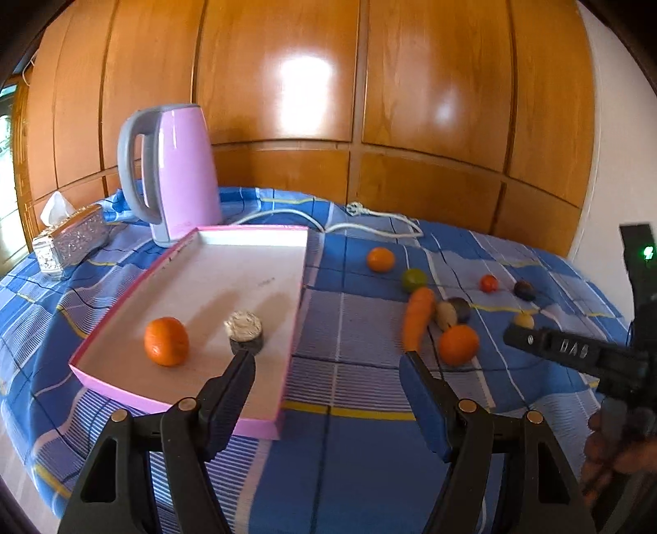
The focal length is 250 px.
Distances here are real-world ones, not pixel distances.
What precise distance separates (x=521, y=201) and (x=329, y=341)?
652 mm

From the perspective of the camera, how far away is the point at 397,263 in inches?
14.29

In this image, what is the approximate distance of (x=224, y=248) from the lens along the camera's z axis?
1.183ft

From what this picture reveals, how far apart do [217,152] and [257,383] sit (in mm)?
548

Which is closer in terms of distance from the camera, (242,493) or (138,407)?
(242,493)

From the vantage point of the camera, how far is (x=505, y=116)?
388 mm

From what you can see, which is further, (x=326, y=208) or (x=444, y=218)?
(x=444, y=218)

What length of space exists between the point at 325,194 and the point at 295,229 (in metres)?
0.232

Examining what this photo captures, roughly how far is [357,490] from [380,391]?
8.1cm

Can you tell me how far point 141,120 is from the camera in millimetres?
225

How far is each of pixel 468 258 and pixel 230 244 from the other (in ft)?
1.345

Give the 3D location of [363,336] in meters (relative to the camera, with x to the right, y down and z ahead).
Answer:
(0.035, 0.047, 0.230)

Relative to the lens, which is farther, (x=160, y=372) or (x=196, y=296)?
(x=196, y=296)

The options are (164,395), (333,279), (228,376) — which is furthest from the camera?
(333,279)

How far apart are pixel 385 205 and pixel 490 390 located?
46.9 cm

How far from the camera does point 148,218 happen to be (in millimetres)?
311

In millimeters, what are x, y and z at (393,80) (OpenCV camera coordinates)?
(145, -438, 390)

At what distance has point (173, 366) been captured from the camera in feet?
0.569

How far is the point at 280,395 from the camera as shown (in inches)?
5.25

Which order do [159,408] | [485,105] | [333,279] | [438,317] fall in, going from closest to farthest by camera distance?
[159,408], [438,317], [333,279], [485,105]

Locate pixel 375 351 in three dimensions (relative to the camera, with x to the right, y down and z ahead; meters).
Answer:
(0.044, 0.058, 0.215)

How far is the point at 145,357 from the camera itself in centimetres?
17.6

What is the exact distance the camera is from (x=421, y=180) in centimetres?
51.2
